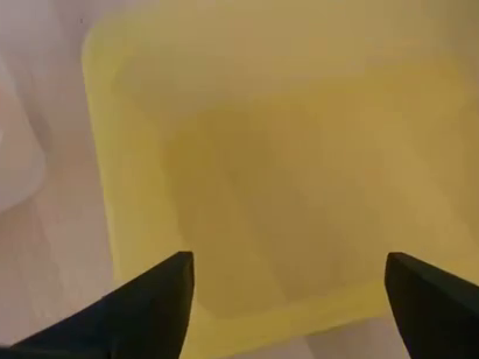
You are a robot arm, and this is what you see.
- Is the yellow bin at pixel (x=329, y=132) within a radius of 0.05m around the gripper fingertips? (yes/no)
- No
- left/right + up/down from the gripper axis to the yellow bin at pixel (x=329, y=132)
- 0.032m right, then 0.024m up
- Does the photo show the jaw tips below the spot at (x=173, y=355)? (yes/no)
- No
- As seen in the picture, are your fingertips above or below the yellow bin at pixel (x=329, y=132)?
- Below
